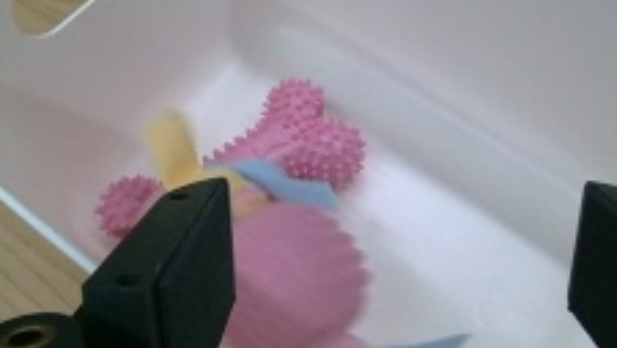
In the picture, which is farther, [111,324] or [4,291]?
[4,291]

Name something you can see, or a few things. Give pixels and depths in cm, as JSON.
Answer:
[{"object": "blurred pink spiky toy", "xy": [297, 269], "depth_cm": 24.4}, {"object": "white bin", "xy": [596, 26], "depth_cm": 21.7}]

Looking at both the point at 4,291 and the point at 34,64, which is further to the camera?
the point at 4,291

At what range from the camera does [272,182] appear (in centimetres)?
26.3

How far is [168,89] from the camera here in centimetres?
29.7

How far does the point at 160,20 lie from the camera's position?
0.272 m

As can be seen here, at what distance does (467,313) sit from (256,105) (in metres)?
0.147

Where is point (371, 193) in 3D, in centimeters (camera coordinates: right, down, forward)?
(3.1, 0.9, 28.4)

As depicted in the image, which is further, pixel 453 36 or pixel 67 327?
pixel 453 36

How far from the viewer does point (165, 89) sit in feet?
0.972

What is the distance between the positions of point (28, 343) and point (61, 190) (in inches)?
8.11

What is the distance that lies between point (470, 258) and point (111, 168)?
17.1 cm

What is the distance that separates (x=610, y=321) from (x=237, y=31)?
261mm

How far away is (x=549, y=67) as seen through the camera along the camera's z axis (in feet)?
0.797

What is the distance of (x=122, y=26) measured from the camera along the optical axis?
0.837 feet

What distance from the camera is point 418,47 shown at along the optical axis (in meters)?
0.289

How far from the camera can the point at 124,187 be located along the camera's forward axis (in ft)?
0.860

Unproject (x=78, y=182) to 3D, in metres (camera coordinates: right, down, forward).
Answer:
(-0.101, 0.004, 0.272)
